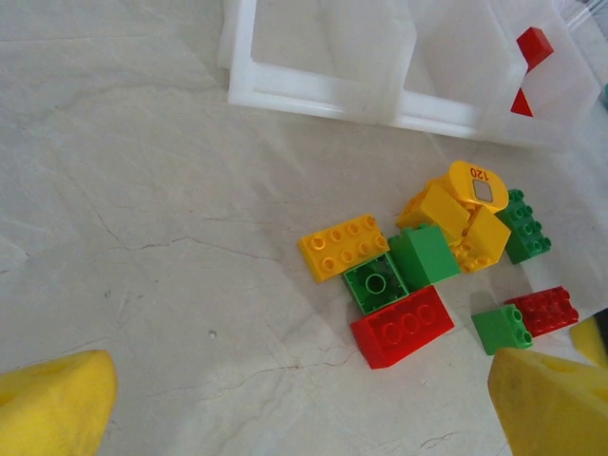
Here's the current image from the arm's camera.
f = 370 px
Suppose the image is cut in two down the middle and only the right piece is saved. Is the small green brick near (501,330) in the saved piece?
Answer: Yes.
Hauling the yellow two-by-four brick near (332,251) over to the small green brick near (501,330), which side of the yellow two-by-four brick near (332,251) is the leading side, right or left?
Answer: Right.
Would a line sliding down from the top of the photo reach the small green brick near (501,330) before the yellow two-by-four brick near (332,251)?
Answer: No.
